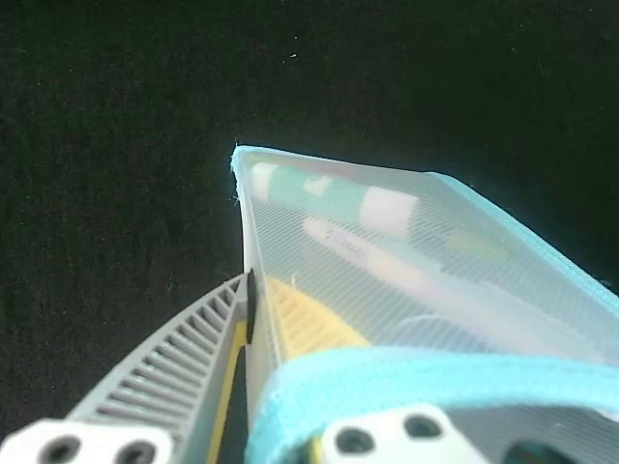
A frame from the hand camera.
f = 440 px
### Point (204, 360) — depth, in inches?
3.8

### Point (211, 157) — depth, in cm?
22.8

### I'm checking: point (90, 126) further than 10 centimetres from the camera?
yep

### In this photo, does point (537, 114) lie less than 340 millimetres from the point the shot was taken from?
yep

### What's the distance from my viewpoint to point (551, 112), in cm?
23.6

